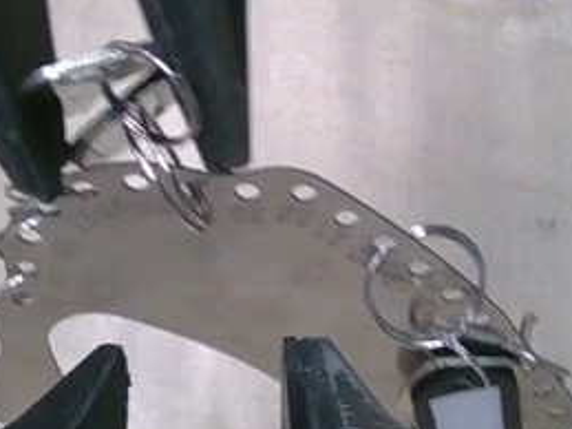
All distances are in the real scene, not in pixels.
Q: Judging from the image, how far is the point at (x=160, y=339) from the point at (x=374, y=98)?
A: 0.106 m
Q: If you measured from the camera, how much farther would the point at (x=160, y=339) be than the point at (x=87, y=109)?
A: 0.153 m
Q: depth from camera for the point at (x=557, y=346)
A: 0.283 m
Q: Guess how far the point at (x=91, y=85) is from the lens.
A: 0.146 m
